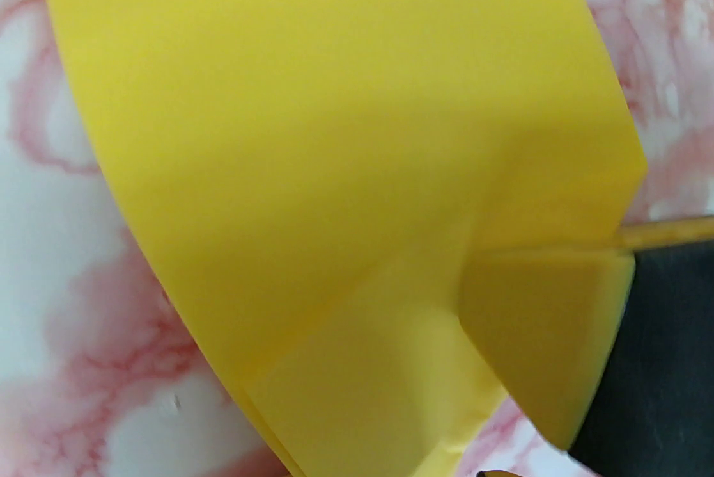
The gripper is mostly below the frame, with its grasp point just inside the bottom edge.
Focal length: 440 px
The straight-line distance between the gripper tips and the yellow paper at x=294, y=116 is 7.8 centimeters.
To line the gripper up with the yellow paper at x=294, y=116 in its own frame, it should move 1.2 centimeters left and 7.5 centimeters up.
